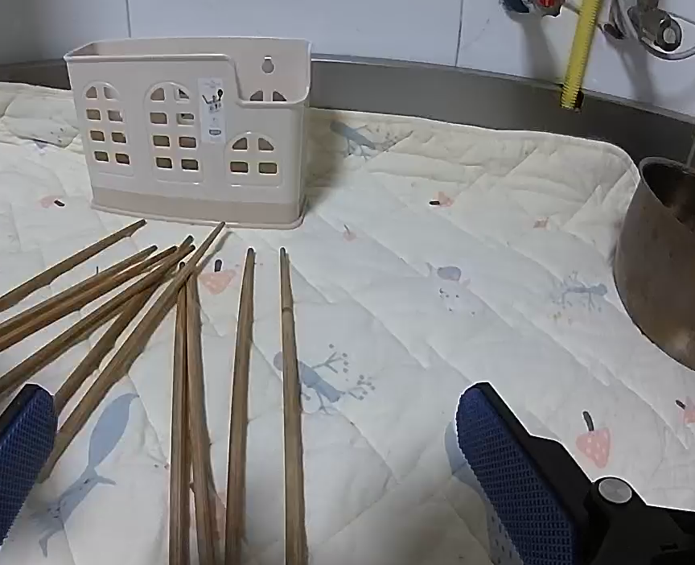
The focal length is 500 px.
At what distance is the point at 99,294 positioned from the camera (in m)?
0.311

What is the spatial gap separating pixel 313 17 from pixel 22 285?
0.349 meters

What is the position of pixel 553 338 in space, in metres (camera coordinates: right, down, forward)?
(0.145, 0.040, 0.324)

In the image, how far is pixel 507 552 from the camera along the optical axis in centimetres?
20.2

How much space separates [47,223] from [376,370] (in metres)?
0.307

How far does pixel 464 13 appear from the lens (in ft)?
1.360

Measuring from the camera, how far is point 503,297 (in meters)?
0.354

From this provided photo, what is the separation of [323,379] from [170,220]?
8.07 inches

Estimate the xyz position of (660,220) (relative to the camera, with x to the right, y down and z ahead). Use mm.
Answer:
(222, -38, 295)

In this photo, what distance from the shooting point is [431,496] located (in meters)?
0.225

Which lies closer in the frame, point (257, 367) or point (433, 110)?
point (257, 367)

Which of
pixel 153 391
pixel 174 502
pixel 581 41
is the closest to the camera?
pixel 174 502

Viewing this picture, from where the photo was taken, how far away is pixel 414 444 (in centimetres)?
24.9

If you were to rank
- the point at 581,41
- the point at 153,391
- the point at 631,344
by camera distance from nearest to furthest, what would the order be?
1. the point at 153,391
2. the point at 631,344
3. the point at 581,41

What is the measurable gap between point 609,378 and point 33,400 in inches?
12.67

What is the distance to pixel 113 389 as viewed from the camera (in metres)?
0.253

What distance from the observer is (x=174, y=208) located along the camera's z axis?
388 millimetres

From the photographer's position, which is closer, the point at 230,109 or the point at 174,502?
the point at 174,502

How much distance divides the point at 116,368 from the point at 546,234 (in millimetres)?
370

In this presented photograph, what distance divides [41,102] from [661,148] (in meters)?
0.671

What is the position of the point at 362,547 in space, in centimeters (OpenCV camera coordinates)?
(1.1, 11.9, 20.1)

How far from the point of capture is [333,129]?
0.452m

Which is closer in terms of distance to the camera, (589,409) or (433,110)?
(589,409)
